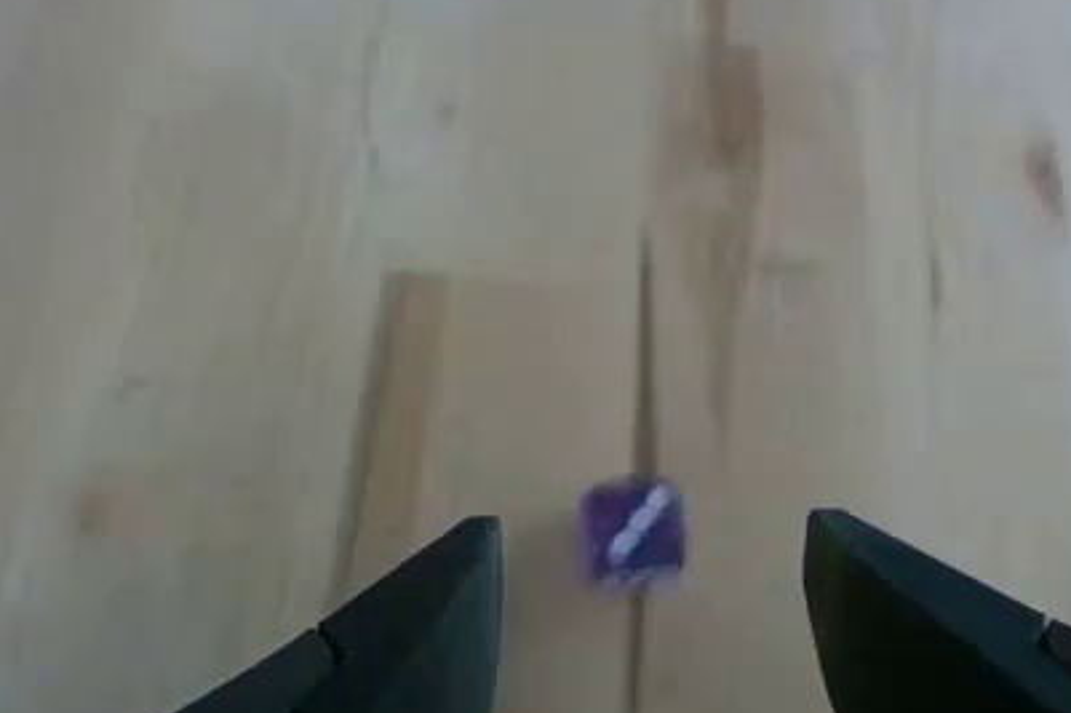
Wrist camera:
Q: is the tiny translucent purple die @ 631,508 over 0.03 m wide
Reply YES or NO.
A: NO
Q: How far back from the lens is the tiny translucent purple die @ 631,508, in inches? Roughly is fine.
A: 5 in
